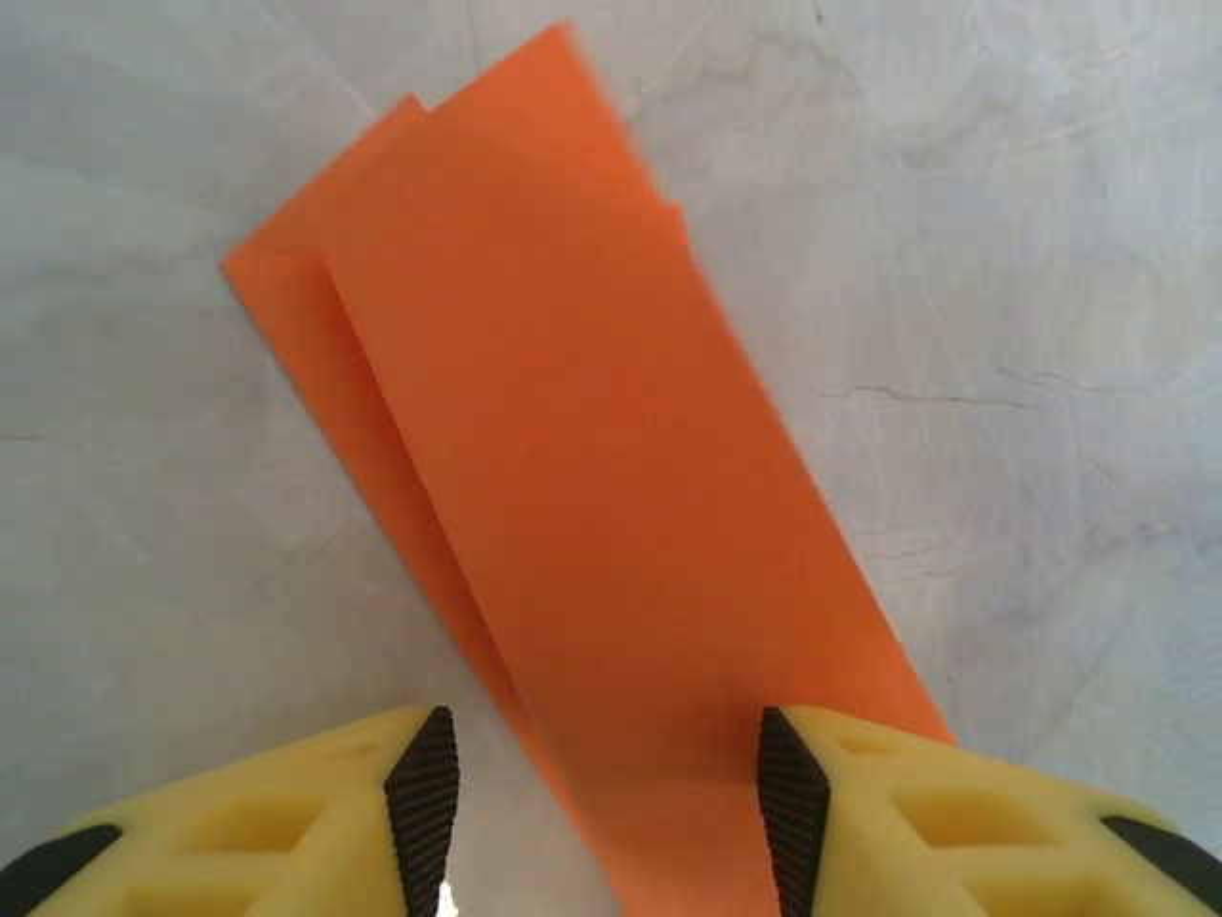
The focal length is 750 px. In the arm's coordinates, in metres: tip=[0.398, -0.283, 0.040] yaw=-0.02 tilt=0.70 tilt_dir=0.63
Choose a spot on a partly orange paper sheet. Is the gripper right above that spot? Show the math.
Partly orange paper sheet: pixel (482, 300)
Where the gripper would land: (582, 729)
Error right in the image ≈ -0.012 m
Error up in the image ≈ 0.055 m
Image right, in the arm's axes = (cos(yaw), sin(yaw)) = (cos(-0.02), sin(-0.02)) = (1.000, -0.020)
Image up, in the arm's axes = (-sin(yaw), cos(yaw)) = (0.020, 1.000)
Move = error right × image right + error up × image up = -0.012 × (1.000, -0.020) + 0.055 × (0.020, 1.000) = (-0.011, 0.055) m
Goal = tip + move = (0.398, -0.283) + (-0.011, 0.055) = (0.387, -0.228) m
Distance to move = √((-0.011)² + 0.055²) = 0.056 m
Lined up (within 0.02 m)? 0.056 ≥ 0.02, so no
